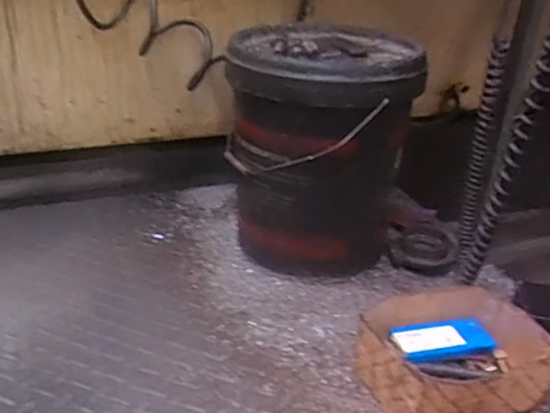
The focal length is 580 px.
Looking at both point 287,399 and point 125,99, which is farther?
point 125,99

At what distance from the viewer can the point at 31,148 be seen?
113.1 centimetres

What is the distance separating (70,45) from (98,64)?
0.06m

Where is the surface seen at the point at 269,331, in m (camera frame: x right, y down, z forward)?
(-0.008, 0.184, 0.848)

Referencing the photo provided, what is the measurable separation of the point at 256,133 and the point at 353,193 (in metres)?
0.18

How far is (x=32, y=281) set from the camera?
92.2 centimetres

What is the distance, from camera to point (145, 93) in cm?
112.3

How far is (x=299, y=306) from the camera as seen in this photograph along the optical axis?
0.91 m

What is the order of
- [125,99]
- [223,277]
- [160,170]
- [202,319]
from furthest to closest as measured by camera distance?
[160,170], [125,99], [223,277], [202,319]

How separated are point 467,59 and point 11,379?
108.6 cm

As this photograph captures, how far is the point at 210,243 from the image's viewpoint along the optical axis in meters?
1.05

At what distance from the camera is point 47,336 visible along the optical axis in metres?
0.82

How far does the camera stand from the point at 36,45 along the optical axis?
0.99 m

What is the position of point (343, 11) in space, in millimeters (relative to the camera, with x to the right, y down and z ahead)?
(170, -488, 1440)

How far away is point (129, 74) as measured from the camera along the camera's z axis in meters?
1.09

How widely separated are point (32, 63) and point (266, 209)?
49.5cm

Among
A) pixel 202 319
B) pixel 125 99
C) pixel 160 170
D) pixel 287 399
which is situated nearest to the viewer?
pixel 287 399

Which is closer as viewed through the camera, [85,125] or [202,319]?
[202,319]

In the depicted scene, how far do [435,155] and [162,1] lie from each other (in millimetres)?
841

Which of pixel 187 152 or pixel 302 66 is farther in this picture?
pixel 187 152

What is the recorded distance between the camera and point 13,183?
1.17 metres

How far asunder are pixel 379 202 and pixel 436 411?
1.227 ft

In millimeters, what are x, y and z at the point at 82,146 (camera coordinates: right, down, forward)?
(-390, -123, 1170)
